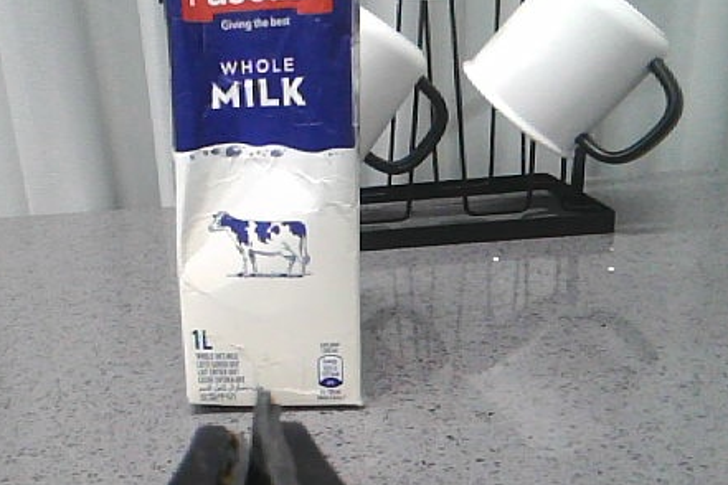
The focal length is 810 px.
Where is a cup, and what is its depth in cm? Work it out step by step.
Position in the image: (576, 48)
Endpoints: (514, 13), (660, 140)
Apparent span = √((660 - 514)² + (140 - 13)²) = 194 px
Physical span ≈ 11.8 cm
Depth = focal length × physical span / apparent span = 810 × 11.8 / 194 = 49.3 cm
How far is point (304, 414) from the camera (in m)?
0.34
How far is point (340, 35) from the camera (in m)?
0.29
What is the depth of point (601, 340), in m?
0.40
